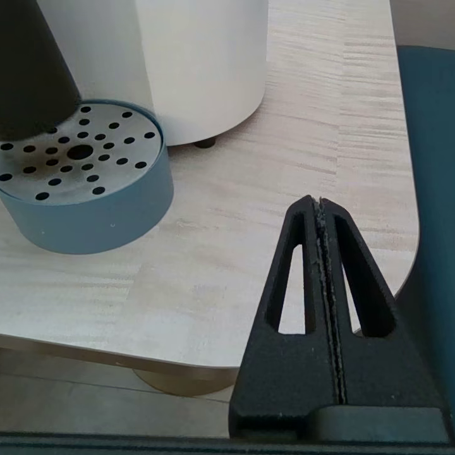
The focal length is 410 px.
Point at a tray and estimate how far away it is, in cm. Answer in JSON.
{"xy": [81, 190], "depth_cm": 26.5}
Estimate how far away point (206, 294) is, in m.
0.271
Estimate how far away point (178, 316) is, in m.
0.259
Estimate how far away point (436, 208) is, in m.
0.666
